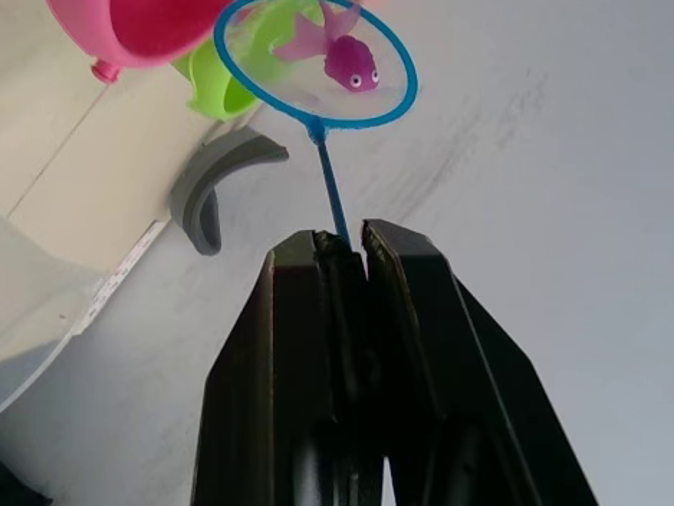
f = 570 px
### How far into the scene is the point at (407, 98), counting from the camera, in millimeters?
221 millimeters, roughly.

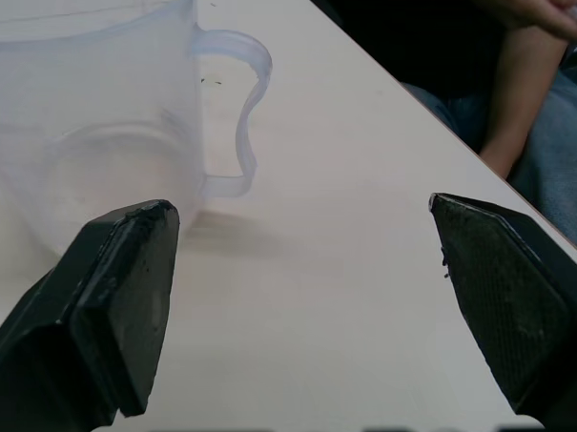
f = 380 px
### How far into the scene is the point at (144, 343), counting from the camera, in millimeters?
72 millimeters, roughly.

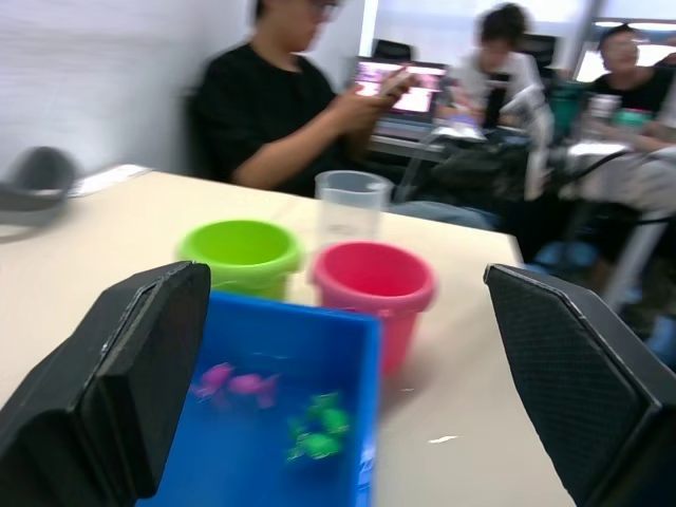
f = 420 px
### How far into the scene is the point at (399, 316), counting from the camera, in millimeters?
347 millimeters, roughly.

